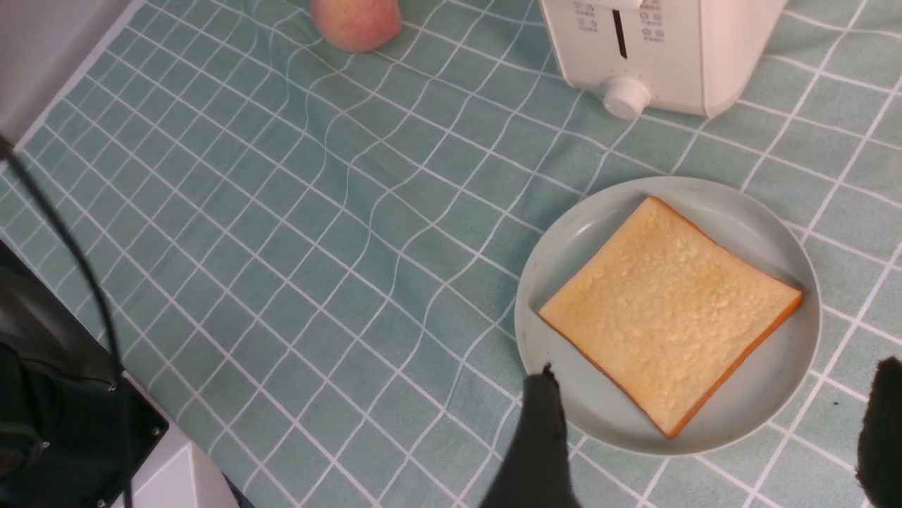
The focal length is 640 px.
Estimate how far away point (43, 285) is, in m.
0.716
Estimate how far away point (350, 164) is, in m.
0.580
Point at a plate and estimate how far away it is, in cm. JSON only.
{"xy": [734, 219], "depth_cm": 43.3}
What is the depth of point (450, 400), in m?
0.466
